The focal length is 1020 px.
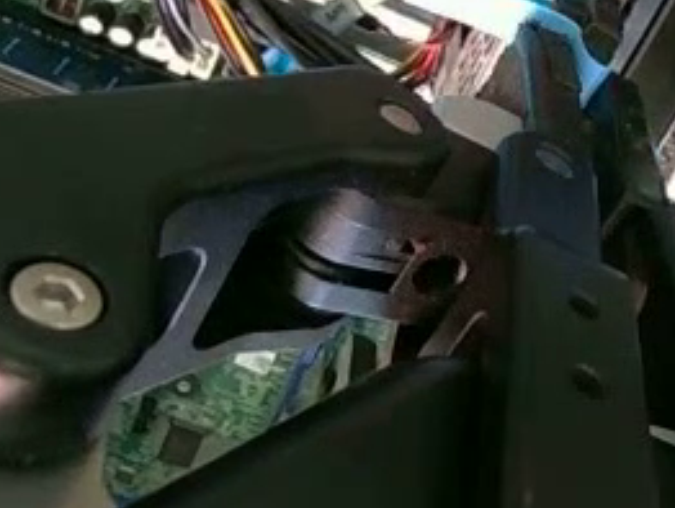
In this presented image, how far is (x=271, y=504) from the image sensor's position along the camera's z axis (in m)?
0.072

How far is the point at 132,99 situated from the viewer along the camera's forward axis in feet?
0.316

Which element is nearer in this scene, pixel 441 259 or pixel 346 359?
pixel 441 259

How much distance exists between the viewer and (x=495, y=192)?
11.3 cm

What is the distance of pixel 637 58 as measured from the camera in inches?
6.70

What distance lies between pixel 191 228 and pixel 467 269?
31 mm

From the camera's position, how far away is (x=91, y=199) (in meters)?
0.083

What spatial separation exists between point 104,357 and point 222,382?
0.335 m

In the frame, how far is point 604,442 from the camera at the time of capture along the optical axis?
0.252 feet

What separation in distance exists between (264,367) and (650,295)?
0.294 m

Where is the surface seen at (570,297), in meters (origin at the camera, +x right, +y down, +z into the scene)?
(0.021, 0.004, 0.093)

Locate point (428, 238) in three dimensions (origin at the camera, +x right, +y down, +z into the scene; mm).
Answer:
(10, -2, 110)

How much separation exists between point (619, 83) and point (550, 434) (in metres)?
0.087

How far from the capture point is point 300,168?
0.099 m

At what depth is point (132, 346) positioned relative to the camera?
2.93 inches

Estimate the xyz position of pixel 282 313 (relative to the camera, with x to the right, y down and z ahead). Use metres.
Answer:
(-0.005, 0.006, 0.110)

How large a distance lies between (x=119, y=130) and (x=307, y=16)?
0.613 feet

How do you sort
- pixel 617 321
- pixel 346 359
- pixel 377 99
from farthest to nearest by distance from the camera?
pixel 346 359 > pixel 377 99 > pixel 617 321

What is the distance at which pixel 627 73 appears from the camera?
17.2cm

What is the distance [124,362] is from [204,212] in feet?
0.070

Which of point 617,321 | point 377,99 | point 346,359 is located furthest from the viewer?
point 346,359

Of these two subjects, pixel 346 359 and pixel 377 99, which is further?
pixel 346 359
